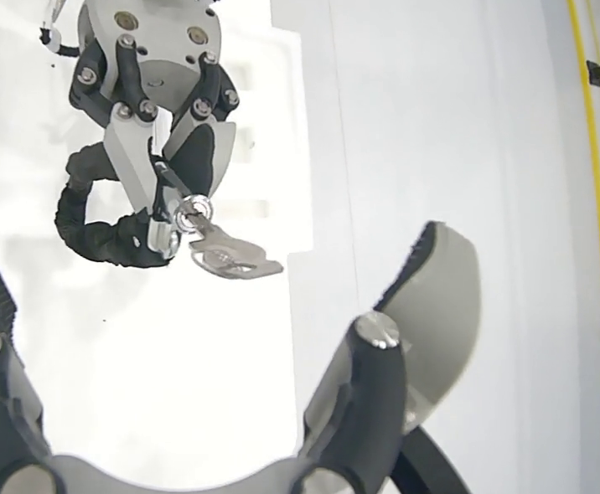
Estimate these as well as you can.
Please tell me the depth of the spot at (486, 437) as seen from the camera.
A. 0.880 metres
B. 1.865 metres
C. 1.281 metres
B
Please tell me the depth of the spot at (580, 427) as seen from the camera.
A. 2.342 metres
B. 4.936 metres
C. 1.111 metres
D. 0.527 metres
A
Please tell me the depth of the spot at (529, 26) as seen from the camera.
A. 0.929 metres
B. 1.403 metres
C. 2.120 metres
C
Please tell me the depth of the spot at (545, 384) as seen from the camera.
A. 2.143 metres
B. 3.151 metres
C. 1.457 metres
A
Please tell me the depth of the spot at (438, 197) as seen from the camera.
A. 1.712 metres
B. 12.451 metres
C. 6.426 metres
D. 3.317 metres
A
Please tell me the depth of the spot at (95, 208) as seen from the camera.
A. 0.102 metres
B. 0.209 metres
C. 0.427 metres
C
